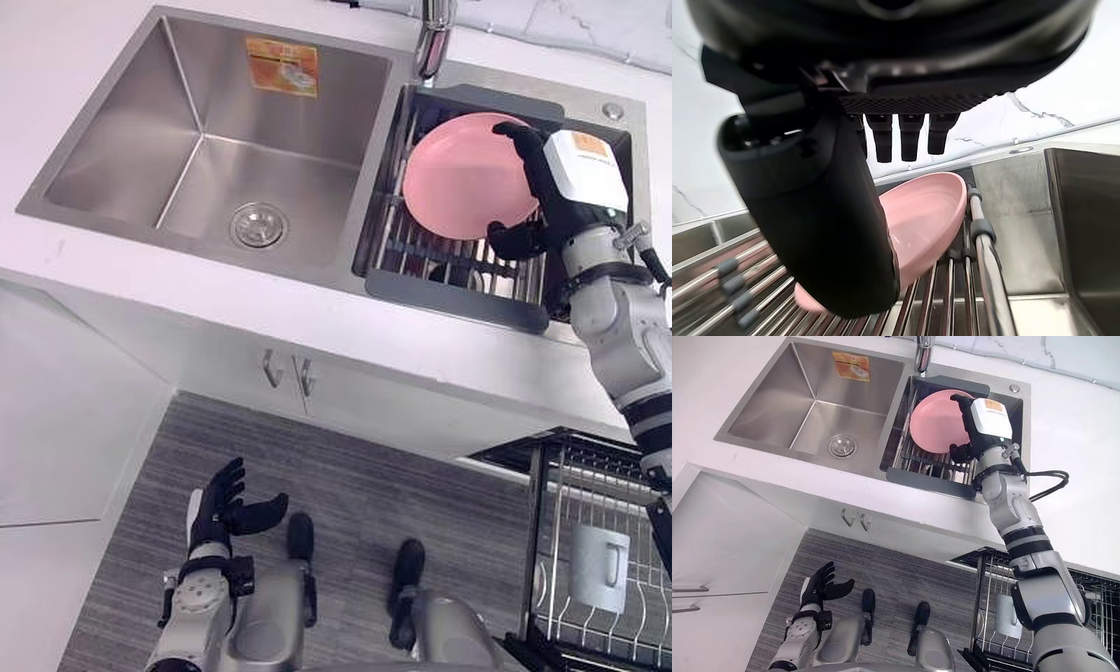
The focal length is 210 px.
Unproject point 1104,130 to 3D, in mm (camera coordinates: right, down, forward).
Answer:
(317, -62, 322)

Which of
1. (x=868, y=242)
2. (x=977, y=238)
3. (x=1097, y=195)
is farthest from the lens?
(x=1097, y=195)

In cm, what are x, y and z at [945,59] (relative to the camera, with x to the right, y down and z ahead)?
(1.1, -2.5, 4.8)

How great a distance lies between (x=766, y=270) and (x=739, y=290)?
0.031 meters

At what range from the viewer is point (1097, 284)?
20.9 cm

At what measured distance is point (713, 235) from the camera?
503 millimetres

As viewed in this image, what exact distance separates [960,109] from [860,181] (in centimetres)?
4.5

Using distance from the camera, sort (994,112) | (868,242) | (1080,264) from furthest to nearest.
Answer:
(994,112) → (1080,264) → (868,242)

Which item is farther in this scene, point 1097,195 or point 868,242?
point 1097,195

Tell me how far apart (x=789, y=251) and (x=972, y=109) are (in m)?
0.396

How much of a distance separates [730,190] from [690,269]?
531mm

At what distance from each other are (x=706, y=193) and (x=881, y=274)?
2.666 feet

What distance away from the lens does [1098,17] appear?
320mm

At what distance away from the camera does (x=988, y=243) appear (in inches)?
3.89

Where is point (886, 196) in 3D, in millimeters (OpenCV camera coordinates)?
(-16, 33, 270)

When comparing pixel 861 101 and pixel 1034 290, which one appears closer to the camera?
pixel 861 101

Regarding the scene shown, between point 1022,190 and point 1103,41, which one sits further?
point 1103,41

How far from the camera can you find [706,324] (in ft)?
0.499

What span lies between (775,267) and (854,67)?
24.8cm

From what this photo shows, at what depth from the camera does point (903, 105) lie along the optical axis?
7.3 centimetres

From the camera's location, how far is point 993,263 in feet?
0.277

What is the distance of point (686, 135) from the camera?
591mm

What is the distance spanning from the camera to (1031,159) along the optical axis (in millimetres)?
255
